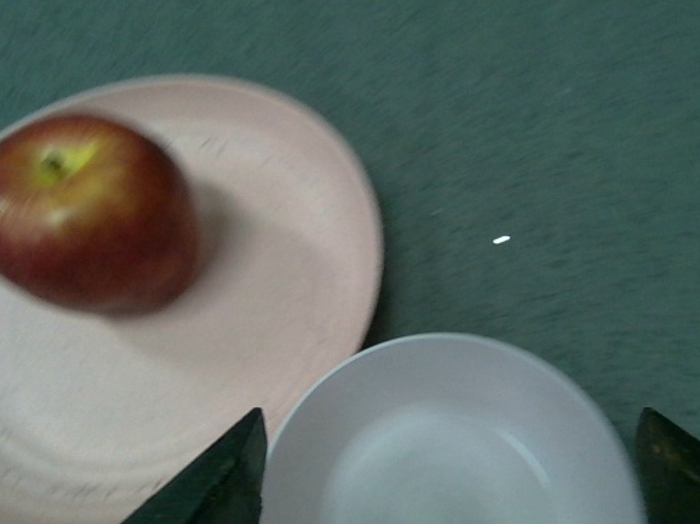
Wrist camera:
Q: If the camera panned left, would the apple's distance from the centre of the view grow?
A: No
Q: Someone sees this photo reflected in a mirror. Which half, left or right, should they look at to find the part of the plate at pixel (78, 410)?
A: Right
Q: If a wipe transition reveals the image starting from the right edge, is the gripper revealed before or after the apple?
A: Before
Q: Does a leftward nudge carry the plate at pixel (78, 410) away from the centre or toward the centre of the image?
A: Away from the centre
